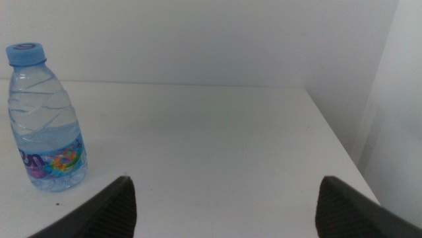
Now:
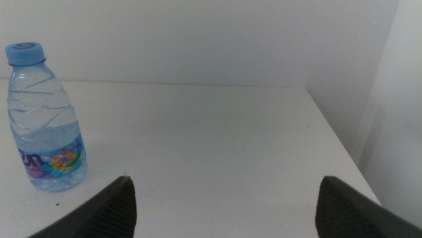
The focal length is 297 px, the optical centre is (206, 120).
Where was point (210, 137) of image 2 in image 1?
[209, 138]
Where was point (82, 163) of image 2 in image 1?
[82, 163]
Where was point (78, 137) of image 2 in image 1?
[79, 138]
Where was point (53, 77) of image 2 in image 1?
[53, 77]
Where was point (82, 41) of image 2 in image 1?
[82, 41]
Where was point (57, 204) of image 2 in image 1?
[57, 204]
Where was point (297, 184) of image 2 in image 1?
[296, 184]
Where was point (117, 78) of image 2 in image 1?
[117, 78]
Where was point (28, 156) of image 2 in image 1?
[28, 156]
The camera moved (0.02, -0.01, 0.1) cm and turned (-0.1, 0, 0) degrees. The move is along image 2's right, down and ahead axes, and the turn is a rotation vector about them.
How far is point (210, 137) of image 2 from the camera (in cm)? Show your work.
Same point in image 1: (209, 138)
Lens distortion: small
Without the rotation = (209, 138) rotated by (0.1, 0, 0) degrees = (209, 137)
Shift in x = 209 - 210 = -1 px, too small to triangulate
Estimated depth ≈ 46.5 cm
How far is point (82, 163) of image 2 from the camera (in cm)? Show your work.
Same point in image 1: (82, 163)
Lens distortion: small
Without the rotation = (82, 163) rotated by (0.1, 0, 0) degrees = (82, 162)
Shift in y = 162 - 163 = -1 px, too small to triangulate
Estimated depth ≈ 35.6 cm
